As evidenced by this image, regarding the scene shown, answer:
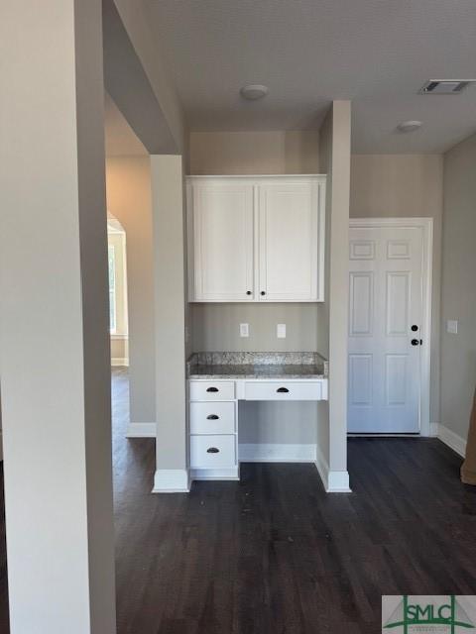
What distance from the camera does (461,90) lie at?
2.62 m

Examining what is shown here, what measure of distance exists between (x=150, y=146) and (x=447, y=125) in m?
2.42

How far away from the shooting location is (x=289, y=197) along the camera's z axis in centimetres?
307

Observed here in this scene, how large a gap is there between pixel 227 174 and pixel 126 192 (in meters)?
1.29

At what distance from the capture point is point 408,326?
3.96 metres

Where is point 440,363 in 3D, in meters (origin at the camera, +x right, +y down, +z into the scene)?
(2.07, 0.47, 3.92)

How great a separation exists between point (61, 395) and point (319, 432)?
2678 millimetres

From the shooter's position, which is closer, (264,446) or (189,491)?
(189,491)

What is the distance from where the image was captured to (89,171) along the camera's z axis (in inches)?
42.0

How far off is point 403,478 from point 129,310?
3.01 m

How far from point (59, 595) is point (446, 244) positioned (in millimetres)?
4046

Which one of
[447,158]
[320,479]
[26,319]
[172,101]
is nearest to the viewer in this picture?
[26,319]

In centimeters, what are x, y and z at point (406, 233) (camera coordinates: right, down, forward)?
(171, -85, 391)

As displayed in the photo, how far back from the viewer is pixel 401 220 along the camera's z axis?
387cm

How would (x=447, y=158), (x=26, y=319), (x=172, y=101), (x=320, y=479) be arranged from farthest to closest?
1. (x=447, y=158)
2. (x=320, y=479)
3. (x=172, y=101)
4. (x=26, y=319)

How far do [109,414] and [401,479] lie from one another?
2.71m

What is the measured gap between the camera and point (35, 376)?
1.00 metres

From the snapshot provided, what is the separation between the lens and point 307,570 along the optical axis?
205 cm

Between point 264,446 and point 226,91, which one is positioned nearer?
point 226,91

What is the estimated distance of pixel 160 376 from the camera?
2898 millimetres

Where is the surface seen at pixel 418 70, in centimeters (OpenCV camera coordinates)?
(113, -153, 239)

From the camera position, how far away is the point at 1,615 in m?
1.76

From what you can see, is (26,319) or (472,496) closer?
(26,319)
